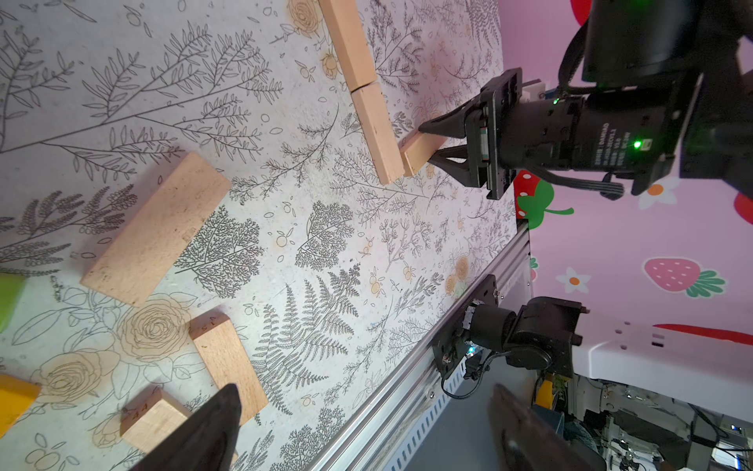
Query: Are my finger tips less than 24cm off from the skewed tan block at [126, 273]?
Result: yep
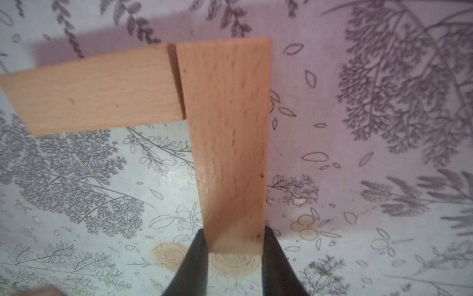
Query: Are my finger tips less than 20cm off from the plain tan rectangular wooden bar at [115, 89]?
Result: yep
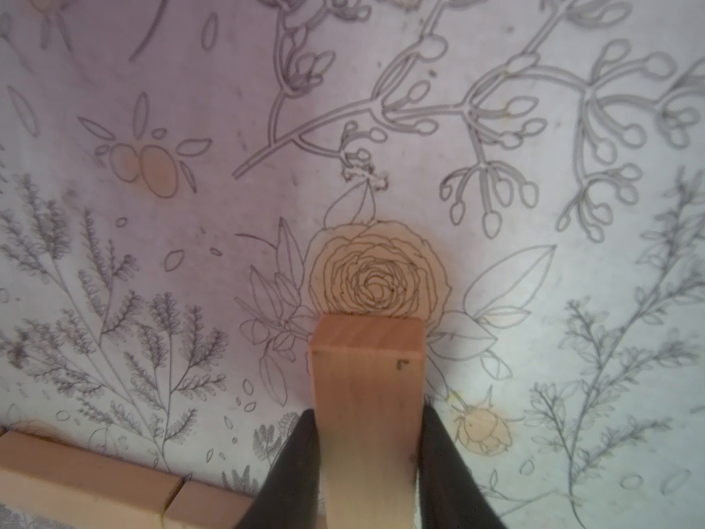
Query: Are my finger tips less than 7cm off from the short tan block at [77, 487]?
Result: nope
